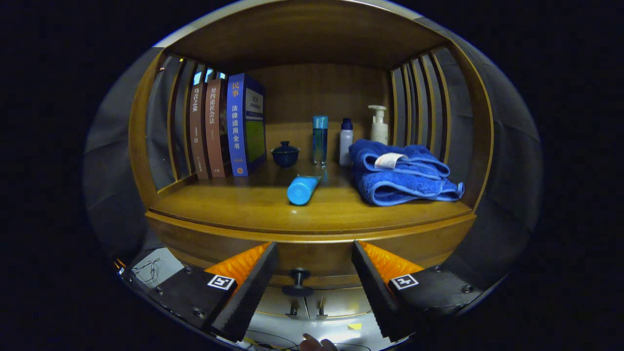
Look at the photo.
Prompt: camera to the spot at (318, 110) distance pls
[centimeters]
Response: 42 centimeters.

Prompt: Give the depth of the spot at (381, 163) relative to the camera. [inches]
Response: 8 inches.

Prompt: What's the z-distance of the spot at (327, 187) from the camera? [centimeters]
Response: 26 centimeters.

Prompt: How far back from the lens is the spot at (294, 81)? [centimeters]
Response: 39 centimeters.

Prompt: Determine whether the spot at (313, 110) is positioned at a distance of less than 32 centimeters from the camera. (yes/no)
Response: No.

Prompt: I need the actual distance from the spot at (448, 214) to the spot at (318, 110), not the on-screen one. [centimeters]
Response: 43 centimeters.

